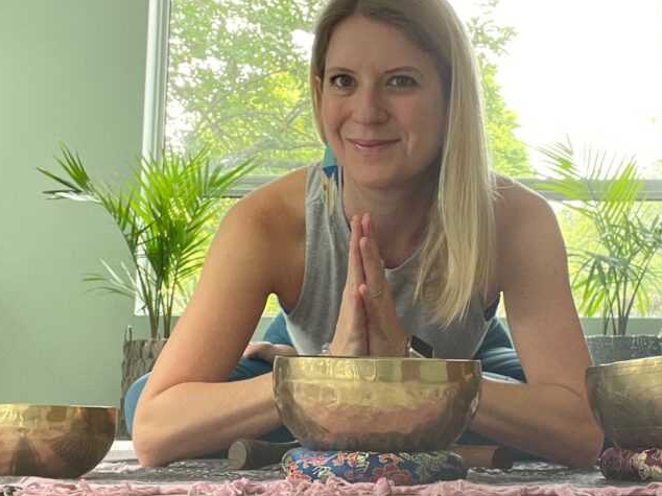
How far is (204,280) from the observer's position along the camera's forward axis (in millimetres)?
1549

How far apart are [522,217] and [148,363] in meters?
2.32

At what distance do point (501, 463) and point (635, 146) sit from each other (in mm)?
3341

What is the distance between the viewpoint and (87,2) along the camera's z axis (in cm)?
442

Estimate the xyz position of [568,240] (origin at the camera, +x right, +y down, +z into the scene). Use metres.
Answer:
(0.95, -0.03, 4.33)

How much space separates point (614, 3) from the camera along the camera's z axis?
455 centimetres

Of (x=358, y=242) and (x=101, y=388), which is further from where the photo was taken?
(x=101, y=388)

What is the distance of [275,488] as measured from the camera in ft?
3.31

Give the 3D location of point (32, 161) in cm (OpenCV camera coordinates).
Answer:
(-117, -34, 434)

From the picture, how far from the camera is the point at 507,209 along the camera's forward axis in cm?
166

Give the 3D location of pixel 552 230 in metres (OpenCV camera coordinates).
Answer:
(0.33, -0.03, 1.62)

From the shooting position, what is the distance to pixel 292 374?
3.34ft

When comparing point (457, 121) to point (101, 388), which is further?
point (101, 388)

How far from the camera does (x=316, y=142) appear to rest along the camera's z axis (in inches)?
178

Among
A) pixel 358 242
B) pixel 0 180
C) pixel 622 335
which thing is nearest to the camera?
pixel 358 242

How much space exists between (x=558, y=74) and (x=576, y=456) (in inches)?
129

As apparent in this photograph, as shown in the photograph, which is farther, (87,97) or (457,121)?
(87,97)

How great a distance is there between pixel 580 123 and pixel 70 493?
3.77 metres

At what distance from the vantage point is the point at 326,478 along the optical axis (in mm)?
1018

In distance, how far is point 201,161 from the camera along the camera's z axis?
380cm

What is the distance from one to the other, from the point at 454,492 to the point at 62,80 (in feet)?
12.3

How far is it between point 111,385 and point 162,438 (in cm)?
281

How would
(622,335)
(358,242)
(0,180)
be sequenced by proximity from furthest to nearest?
(0,180) → (622,335) → (358,242)
